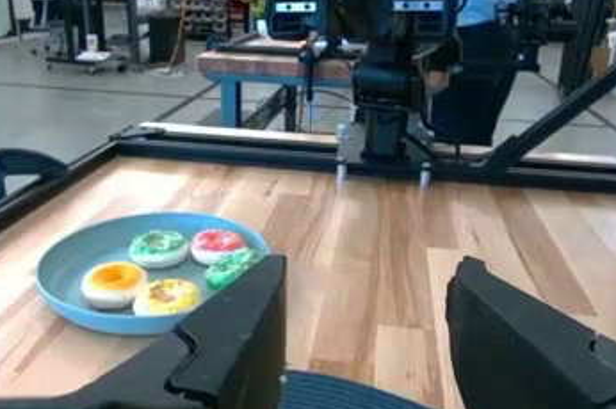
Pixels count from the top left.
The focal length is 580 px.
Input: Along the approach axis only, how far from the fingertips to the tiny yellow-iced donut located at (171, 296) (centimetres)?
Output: 28.3 cm
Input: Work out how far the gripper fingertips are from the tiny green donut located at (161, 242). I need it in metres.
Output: 0.438 m
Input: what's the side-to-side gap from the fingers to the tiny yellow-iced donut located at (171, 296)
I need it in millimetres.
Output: left: 126 mm
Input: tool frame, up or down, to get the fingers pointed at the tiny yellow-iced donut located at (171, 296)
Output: down
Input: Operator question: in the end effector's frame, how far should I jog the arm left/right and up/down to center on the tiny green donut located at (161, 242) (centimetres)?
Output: left: 15.8 cm and down: 16.7 cm
